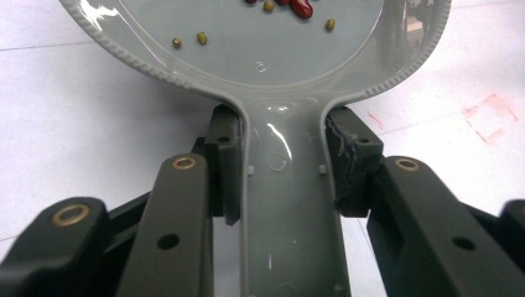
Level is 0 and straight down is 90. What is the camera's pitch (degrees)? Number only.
65
